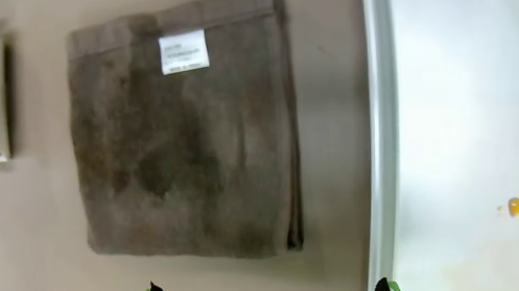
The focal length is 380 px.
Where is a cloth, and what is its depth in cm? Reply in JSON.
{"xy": [189, 125], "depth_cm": 23.5}
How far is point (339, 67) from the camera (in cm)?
21.8
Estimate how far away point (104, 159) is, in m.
0.251
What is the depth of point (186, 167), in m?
0.240
